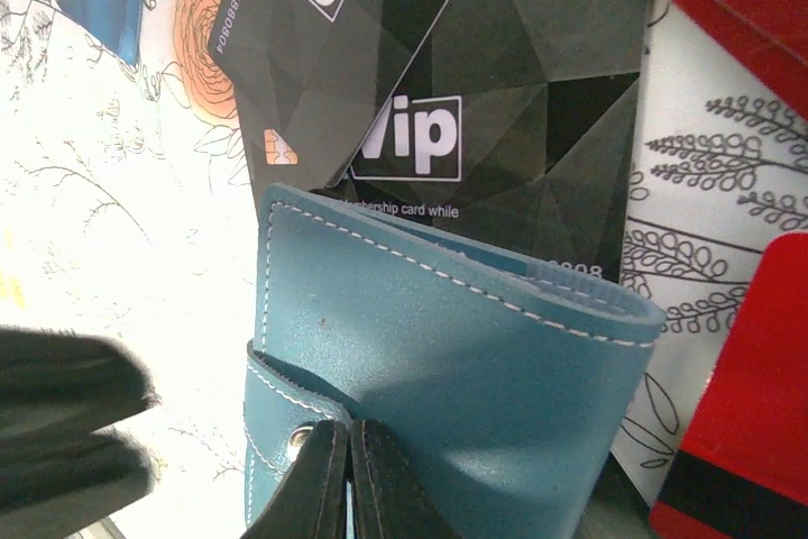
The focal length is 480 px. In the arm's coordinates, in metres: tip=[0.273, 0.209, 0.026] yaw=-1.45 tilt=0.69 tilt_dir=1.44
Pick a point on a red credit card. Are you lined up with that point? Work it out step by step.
Red credit card: pixel (742, 482)
Spot straight below the gripper: (412, 402)
Offset right in the picture ~ 0.058 m
Offset up in the picture ~ 0.010 m, after correcting for the viewing angle (in raw pixels, the point is below the landing spot)
Picture right, in the arm's axes = (cos(yaw), sin(yaw)) = (cos(-1.45), sin(-1.45)) = (0.121, -0.993)
Picture up, in the arm's axes = (-sin(yaw), cos(yaw)) = (0.993, 0.121)
Move = offset right * picture right + offset up * picture up = 0.058 * (0.121, -0.993) + 0.010 * (0.993, 0.121) = (0.017, -0.056) m
Goal = tip + move = (0.273, 0.209) + (0.017, -0.056) = (0.290, 0.153) m
Distance to move = sqrt(0.017**2 + (-0.056)**2) = 0.059 m
Lined up (within 0.02 m)? 0.059 >= 0.02, so no
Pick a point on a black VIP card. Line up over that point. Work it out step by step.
Black VIP card: pixel (313, 56)
Spot straight below the gripper: (412, 402)
Offset right in the picture ~ -0.025 m
Offset up in the picture ~ 0.076 m
Picture right, in the arm's axes = (cos(yaw), sin(yaw)) = (cos(-1.45), sin(-1.45)) = (0.121, -0.993)
Picture up, in the arm's axes = (-sin(yaw), cos(yaw)) = (0.993, 0.121)
Move = offset right * picture right + offset up * picture up = -0.025 * (0.121, -0.993) + 0.076 * (0.993, 0.121) = (0.072, 0.034) m
Goal = tip + move = (0.273, 0.209) + (0.072, 0.034) = (0.345, 0.243) m
Distance to move = sqrt(0.072**2 + 0.034**2) = 0.080 m
Lined up to begin with (within 0.02 m)? 0.080 >= 0.02, so no
